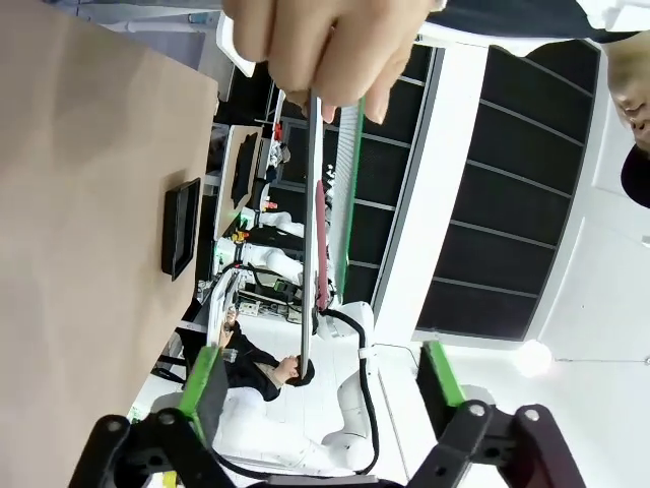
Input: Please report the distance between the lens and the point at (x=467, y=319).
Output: 536.8 centimeters
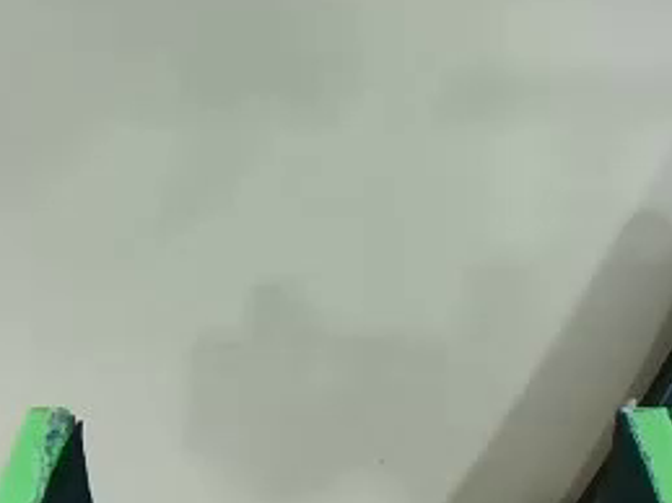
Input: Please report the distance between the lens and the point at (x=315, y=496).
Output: 25.0 centimeters
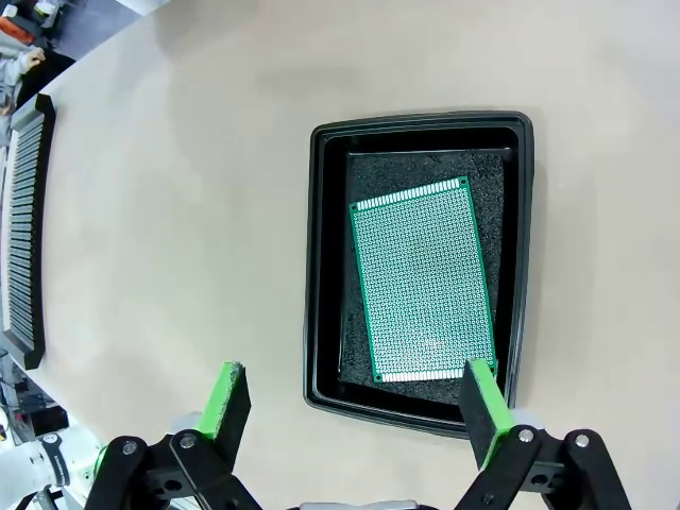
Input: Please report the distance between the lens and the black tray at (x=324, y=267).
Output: 24.6 centimeters
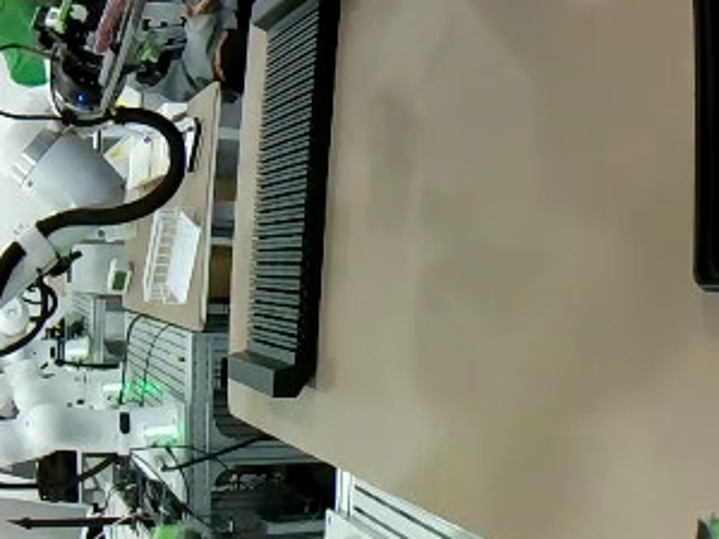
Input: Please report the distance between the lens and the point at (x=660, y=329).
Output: 46.7 centimeters
